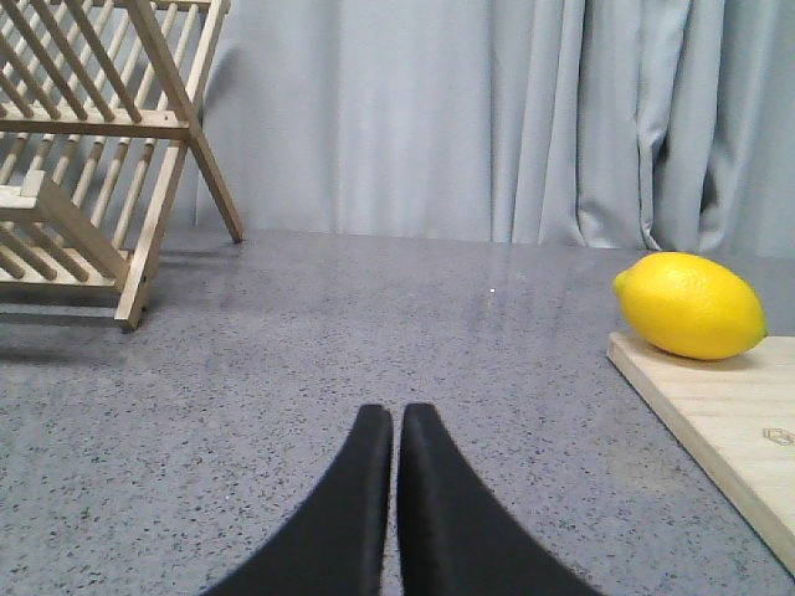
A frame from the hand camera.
what sideways move puts the gripper in line with the small stamped logo at (776, 435)? Round it.
Answer: Right: 19 centimeters.
how far do the fingers have to go forward to get to the small stamped logo at (776, 435)
Round it.
Answer: 16 centimeters.
